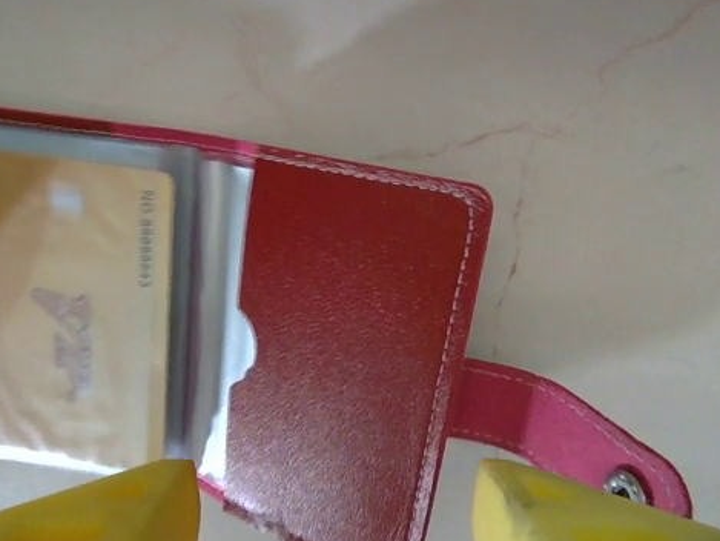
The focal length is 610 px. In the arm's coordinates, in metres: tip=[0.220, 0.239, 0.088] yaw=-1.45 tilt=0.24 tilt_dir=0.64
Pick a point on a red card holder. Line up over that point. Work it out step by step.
Red card holder: pixel (364, 255)
Going straight down, the gripper lands at: (364, 351)
Gap right in the picture ≈ -0.001 m
Gap up in the picture ≈ 0.023 m
Picture right, in the arm's axes = (cos(yaw), sin(yaw)) = (cos(-1.45), sin(-1.45)) = (0.121, -0.993)
Picture up, in the arm's axes = (-sin(yaw), cos(yaw)) = (0.993, 0.121)
Move = gap right * picture right + gap up * picture up = -0.001 * (0.121, -0.993) + 0.023 * (0.993, 0.121) = (0.023, 0.004) m
Goal = tip + move = (0.220, 0.239) + (0.023, 0.004) = (0.243, 0.243) m
Distance to move = sqrt(0.023^2 + 0.004^2) = 0.023 m
Lined up to begin with (within 0.02 m)? 0.023 >= 0.02, so no
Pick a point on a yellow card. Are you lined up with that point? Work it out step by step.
Yellow card: pixel (71, 235)
Going straight down, the gripper lands at: (364, 351)
Gap right in the picture ≈ -0.075 m
Gap up in the picture ≈ 0.026 m
Picture right, in the arm's axes = (cos(yaw), sin(yaw)) = (cos(-1.45), sin(-1.45)) = (0.121, -0.993)
Picture up, in the arm's axes = (-sin(yaw), cos(yaw)) = (0.993, 0.121)
Move = gap right * picture right + gap up * picture up = -0.075 * (0.121, -0.993) + 0.026 * (0.993, 0.121) = (0.017, 0.078) m
Goal = tip + move = (0.220, 0.239) + (0.017, 0.078) = (0.237, 0.317) m
Distance to move = sqrt(0.017^2 + 0.078^2) = 0.080 m
Lined up (within 0.02 m)? 0.080 >= 0.02, so no
